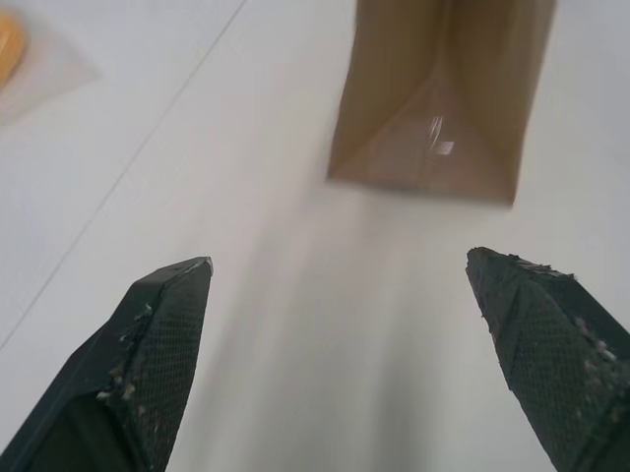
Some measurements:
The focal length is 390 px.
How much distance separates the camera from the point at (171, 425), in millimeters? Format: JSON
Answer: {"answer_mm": 72}
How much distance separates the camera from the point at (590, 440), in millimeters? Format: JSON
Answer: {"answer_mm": 61}
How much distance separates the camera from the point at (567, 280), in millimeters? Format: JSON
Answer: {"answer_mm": 73}
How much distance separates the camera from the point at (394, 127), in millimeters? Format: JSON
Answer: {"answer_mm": 245}
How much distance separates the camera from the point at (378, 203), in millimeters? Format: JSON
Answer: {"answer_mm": 227}
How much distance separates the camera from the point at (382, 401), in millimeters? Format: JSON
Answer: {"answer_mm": 178}
